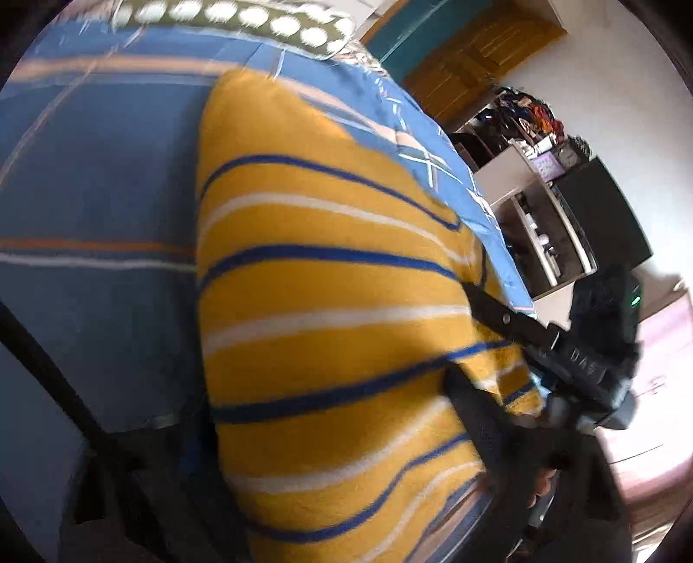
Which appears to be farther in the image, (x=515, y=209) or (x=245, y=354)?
(x=515, y=209)

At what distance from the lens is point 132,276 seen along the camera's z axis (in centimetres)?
9.6

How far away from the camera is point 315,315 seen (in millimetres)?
79

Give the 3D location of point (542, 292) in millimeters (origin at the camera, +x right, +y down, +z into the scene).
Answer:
(1167, 12, 1244)

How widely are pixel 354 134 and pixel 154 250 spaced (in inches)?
9.27

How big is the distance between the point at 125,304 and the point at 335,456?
10.7cm

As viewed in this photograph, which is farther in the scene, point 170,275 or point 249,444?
point 170,275

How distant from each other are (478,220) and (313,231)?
1.084 feet

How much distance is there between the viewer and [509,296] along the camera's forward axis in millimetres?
312

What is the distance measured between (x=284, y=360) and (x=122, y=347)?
3.10 inches

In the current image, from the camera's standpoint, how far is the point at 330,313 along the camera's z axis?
8.1 cm

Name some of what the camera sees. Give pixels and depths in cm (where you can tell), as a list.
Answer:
- black screen (601,211)
- wooden door (467,56)
- blue plaid bedspread (95,173)
- yellow knit garment (328,303): 8.2 cm

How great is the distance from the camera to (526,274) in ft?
4.609

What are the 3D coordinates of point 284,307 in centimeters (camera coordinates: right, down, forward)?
(-1.8, 0.5, 7.7)

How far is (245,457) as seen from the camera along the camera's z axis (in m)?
0.066

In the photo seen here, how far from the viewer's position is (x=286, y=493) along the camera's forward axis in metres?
0.061

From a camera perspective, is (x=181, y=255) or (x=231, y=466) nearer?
(x=231, y=466)

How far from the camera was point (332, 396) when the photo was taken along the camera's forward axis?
73 mm
